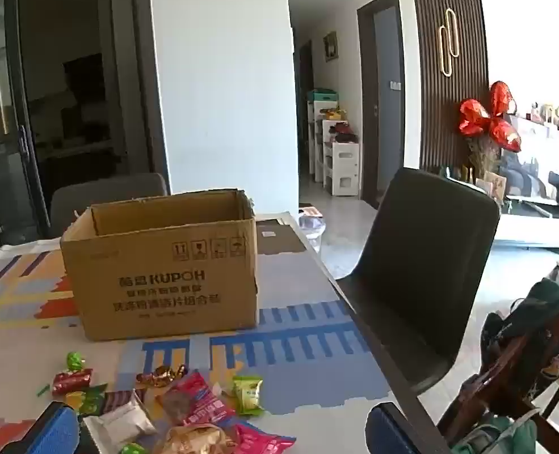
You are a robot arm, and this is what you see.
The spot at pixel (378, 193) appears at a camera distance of 379 cm.
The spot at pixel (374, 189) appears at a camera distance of 379 cm.
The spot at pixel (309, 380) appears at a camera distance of 35 cm.
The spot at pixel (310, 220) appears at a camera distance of 226 cm.
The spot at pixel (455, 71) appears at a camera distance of 226 cm.
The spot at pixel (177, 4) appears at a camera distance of 128 cm.
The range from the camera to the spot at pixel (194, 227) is 37 cm.
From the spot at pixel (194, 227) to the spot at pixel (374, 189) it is 364 cm.
